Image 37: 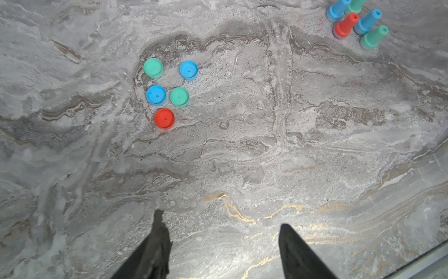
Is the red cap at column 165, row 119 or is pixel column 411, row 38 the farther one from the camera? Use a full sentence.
Comparing pixel column 411, row 38 and the red cap at column 165, row 119, the more distant object is pixel column 411, row 38.
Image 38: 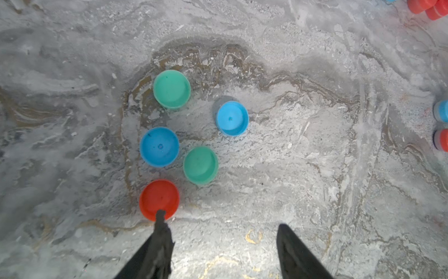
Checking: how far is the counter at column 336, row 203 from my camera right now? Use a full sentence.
The counter at column 336, row 203 lies at roughly 0.181 m from the camera.
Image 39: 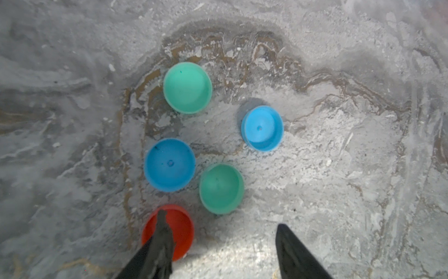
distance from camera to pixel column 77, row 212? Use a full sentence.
Pixel column 77, row 212 appears at a camera distance of 0.095 m.
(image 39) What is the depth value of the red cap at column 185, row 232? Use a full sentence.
The camera's distance to the red cap at column 185, row 232 comes out to 0.105 m.
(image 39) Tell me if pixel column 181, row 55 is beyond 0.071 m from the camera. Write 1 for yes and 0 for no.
1
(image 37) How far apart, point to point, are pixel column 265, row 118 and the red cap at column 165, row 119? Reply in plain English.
Straight-line distance, pixel column 265, row 118 to the red cap at column 165, row 119: 0.142 m.
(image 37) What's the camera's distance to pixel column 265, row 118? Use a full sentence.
The z-distance from the camera to pixel column 265, row 118 is 0.274 m.
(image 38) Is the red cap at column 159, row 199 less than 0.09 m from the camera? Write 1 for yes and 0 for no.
0
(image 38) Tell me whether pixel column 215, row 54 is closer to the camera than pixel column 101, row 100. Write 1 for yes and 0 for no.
0
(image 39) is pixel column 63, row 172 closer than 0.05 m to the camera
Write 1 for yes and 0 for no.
0
